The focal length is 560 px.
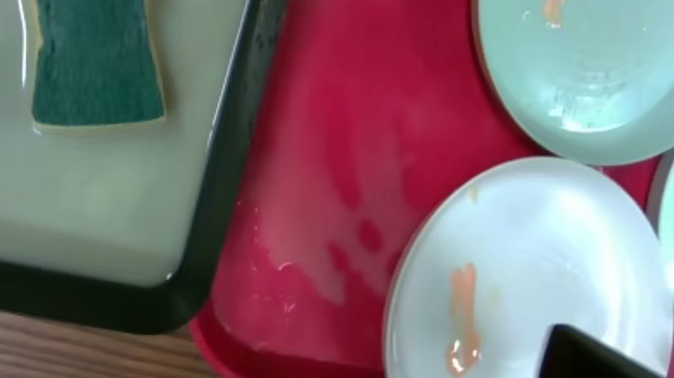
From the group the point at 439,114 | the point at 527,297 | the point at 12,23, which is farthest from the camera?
the point at 527,297

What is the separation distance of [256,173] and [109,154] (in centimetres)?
7.1

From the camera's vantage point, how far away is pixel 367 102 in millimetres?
291

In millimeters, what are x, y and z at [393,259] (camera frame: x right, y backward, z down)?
(29, -311, 38)

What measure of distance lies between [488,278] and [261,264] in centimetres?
12.8

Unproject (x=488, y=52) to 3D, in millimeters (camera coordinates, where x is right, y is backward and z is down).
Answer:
(77, -299, -71)

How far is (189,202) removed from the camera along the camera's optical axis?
0.862ft

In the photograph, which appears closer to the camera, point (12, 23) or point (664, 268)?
point (12, 23)

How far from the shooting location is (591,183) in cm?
33.1

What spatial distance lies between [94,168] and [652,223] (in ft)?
1.060

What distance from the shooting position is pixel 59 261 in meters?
0.245

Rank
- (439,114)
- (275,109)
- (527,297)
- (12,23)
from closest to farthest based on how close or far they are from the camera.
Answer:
(12,23)
(275,109)
(439,114)
(527,297)

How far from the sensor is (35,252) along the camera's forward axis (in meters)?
0.241

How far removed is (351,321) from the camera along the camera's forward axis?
30.7 cm

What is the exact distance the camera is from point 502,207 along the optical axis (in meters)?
0.323

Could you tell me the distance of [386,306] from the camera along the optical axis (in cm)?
29.8

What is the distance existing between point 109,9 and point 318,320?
18.5cm

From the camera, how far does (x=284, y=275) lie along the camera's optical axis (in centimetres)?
29.0

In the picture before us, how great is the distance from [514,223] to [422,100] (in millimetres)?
88

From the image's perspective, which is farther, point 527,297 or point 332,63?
point 527,297

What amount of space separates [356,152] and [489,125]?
0.079 m

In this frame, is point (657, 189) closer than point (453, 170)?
No

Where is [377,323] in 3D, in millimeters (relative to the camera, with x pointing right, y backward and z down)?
(21, -313, 73)
